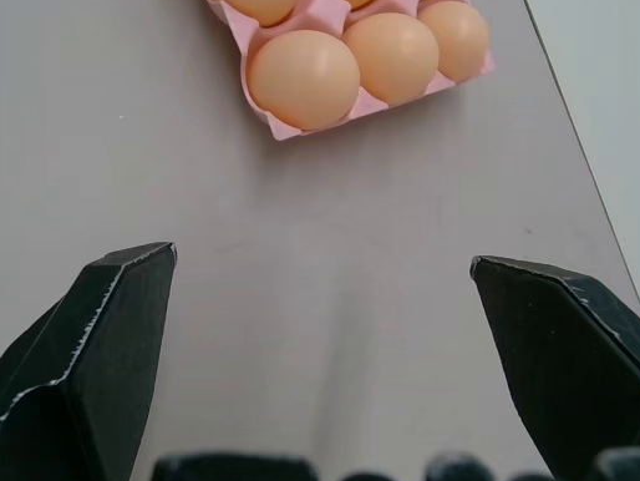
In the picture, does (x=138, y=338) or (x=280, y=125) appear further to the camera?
(x=280, y=125)

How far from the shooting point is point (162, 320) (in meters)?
0.10

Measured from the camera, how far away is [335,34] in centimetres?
20.6

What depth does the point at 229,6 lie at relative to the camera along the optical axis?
0.18 m

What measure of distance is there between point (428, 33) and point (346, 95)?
0.170ft

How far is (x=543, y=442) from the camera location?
8.0cm

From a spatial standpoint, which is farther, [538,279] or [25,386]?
[538,279]

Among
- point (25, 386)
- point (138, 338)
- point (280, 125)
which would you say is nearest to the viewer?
point (25, 386)

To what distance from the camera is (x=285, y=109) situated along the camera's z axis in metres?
0.19

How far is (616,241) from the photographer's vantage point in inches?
12.43

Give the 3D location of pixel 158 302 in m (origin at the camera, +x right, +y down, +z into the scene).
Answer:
(-0.030, 0.012, 0.091)

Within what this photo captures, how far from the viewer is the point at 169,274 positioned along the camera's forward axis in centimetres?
10.1

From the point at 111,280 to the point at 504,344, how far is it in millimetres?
70

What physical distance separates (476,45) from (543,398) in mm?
194

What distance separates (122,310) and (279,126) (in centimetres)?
13.0

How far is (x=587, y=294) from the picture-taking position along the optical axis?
0.07 m

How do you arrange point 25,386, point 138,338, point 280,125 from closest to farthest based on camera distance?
point 25,386, point 138,338, point 280,125

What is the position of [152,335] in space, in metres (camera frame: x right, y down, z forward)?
(-0.030, 0.017, 0.086)

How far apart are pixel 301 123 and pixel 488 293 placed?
0.385ft

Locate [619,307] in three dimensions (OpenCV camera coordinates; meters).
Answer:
(0.042, 0.009, 0.071)

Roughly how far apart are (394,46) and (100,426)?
190 millimetres

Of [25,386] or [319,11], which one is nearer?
[25,386]

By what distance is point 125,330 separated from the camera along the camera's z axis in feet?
0.23
